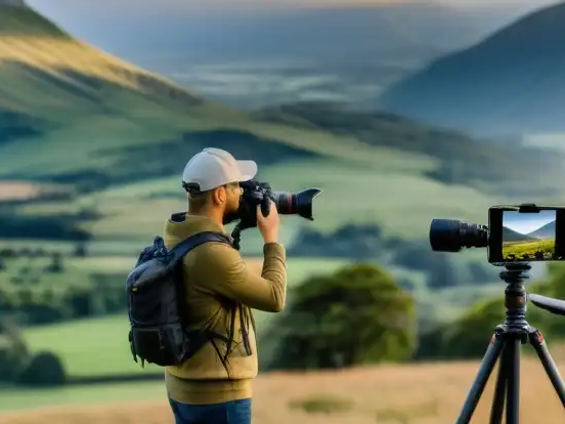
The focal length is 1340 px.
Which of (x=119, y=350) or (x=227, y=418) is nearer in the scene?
(x=227, y=418)

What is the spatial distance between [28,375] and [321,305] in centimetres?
2576

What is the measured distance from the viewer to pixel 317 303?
3919cm

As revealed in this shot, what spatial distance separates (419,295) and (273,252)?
72.4 metres

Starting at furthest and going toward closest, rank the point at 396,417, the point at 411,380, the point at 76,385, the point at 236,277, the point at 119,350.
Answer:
the point at 119,350 → the point at 76,385 → the point at 411,380 → the point at 396,417 → the point at 236,277

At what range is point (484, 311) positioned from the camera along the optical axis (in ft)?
143

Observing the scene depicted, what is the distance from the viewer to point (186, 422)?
5.26 m

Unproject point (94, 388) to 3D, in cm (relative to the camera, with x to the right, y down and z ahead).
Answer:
(-796, 749, 5669)

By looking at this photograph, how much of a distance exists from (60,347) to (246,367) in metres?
63.4

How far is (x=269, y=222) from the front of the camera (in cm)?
525

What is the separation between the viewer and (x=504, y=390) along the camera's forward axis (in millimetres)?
6415

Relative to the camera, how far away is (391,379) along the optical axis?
728 inches

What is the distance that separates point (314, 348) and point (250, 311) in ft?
111

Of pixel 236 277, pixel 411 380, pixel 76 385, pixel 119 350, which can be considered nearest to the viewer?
pixel 236 277

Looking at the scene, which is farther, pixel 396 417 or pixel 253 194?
pixel 396 417

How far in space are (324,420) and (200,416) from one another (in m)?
7.81

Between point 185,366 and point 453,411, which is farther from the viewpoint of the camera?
point 453,411

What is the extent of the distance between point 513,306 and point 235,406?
1334 millimetres

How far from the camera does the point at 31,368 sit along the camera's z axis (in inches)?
2430

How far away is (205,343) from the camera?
5099mm

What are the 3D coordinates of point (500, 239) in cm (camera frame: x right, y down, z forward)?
(87, 11, 538)

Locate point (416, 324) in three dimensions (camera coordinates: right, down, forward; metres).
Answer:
(4.22, 3.55, 42.60)

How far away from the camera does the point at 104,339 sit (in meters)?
72.8
